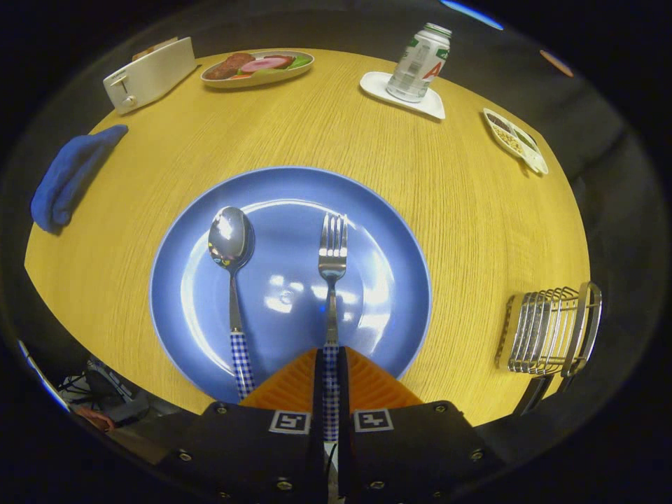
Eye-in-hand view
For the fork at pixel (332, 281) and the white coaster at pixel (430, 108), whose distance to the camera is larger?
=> That's the white coaster.
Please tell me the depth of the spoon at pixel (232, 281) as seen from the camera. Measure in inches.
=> About 6.1 in.
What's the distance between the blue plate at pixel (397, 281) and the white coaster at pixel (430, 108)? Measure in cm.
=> Around 32.0 cm.
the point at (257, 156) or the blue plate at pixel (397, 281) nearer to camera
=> The blue plate at pixel (397, 281) is closer to the camera.
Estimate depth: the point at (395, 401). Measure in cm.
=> Somewhere near 7.5 cm.
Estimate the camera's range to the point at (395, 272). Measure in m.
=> It's about 0.173 m away.
